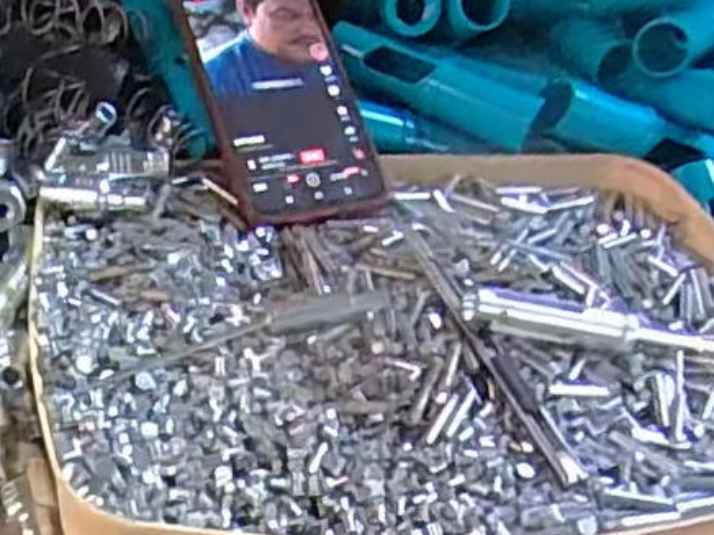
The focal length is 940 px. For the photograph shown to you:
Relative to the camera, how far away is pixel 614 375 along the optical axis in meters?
0.427

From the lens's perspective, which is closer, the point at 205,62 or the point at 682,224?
the point at 205,62

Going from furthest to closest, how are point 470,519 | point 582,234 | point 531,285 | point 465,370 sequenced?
1. point 582,234
2. point 531,285
3. point 465,370
4. point 470,519

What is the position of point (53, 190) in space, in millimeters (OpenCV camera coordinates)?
(-142, -36, 430)

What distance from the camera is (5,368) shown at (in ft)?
1.192

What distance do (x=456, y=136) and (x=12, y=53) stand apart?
0.236 m

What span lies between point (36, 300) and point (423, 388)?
6.50 inches

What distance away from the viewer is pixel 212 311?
387mm

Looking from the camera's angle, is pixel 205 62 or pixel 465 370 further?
pixel 205 62

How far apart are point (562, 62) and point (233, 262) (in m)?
0.263

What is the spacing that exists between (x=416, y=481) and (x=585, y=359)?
0.368 ft

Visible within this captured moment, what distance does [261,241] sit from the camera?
0.442 metres

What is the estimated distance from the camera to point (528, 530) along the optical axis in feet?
1.158

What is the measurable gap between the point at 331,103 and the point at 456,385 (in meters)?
0.173

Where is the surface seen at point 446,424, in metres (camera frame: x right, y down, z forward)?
(0.034, 0.062, 0.378)

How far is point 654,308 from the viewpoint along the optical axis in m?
0.464

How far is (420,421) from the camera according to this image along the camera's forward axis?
0.379 m

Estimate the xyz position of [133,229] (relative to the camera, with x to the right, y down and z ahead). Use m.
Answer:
(-0.103, -0.018, 0.429)

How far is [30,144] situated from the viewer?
1.518 feet

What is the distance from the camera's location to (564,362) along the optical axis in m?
0.423

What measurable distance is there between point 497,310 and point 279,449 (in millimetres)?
112

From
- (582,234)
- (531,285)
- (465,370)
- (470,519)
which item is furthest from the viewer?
(582,234)

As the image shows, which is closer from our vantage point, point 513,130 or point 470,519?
point 470,519
